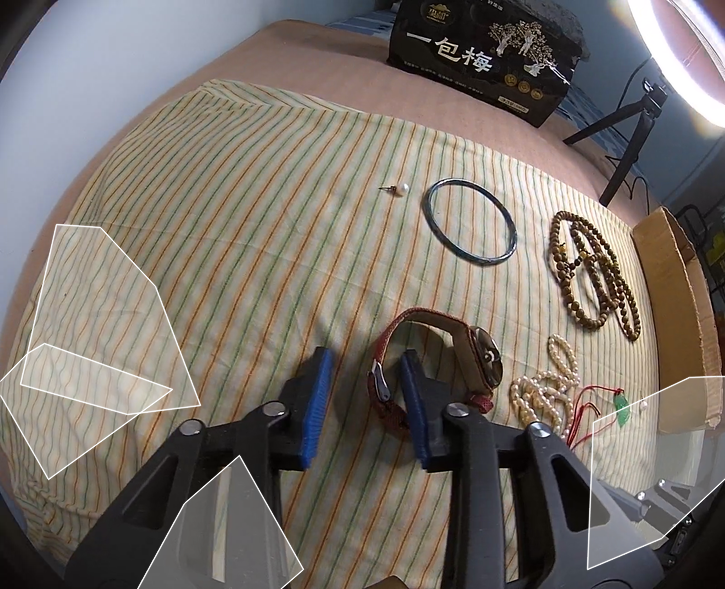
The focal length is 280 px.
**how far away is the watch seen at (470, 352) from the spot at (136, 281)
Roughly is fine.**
Somewhere around 7 inches.

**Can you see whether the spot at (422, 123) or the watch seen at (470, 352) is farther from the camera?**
The spot at (422, 123) is farther.

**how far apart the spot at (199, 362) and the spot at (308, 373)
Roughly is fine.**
I'd say 2 inches.

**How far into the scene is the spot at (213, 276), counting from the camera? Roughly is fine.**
Its depth is about 5 inches.

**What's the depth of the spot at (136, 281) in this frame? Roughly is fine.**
Its depth is about 5 inches.

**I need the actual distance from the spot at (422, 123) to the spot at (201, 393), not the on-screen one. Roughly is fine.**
Around 10 inches, point to point.

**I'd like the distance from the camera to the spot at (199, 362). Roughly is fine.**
Somewhere near 4 inches.

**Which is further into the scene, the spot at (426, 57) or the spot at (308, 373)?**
The spot at (426, 57), it's more distant.

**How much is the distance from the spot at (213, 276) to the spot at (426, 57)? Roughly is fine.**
The distance is about 14 inches.

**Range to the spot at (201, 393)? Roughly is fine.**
4 inches from the camera.

